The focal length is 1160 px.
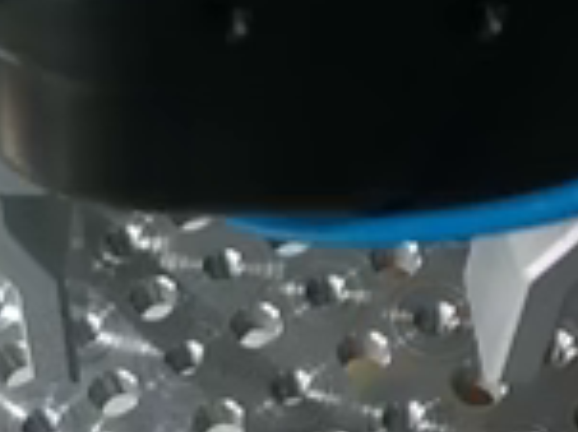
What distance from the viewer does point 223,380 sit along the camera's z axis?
202mm

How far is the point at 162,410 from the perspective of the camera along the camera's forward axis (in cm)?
20.0

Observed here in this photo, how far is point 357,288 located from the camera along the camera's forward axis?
0.692ft

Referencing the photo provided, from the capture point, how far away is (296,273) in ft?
0.699

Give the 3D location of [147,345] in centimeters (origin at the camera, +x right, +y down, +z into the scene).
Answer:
(-2.5, 2.3, 20.7)

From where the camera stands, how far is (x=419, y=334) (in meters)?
0.205

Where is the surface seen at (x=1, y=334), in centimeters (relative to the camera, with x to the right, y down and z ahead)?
(-5.3, 2.2, 21.1)

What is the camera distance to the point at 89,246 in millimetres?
219

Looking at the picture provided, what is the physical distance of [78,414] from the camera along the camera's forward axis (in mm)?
201

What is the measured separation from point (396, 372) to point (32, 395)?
65 millimetres

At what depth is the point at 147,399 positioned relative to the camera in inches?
7.94

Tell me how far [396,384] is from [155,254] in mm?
52

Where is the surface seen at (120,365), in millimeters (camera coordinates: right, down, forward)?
(-30, 27, 205)

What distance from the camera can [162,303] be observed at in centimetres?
21.2
